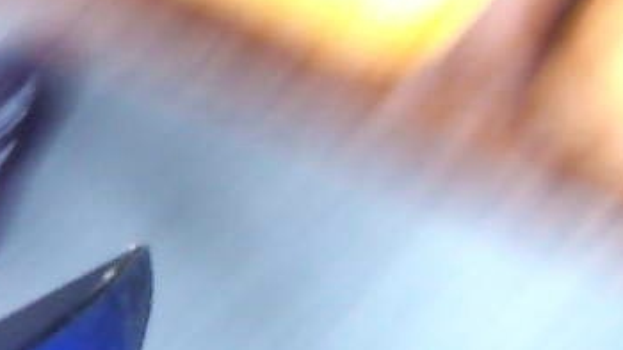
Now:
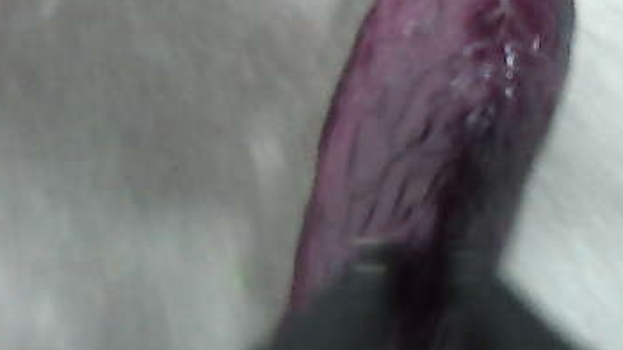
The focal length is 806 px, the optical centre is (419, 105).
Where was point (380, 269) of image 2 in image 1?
on the gripper
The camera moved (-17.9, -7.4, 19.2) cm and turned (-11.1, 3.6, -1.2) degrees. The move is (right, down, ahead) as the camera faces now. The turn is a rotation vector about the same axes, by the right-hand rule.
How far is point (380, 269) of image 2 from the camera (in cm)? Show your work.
In image 1: it moves with the camera, so can't triangulate
Depth by eye ≈ 11.9 cm
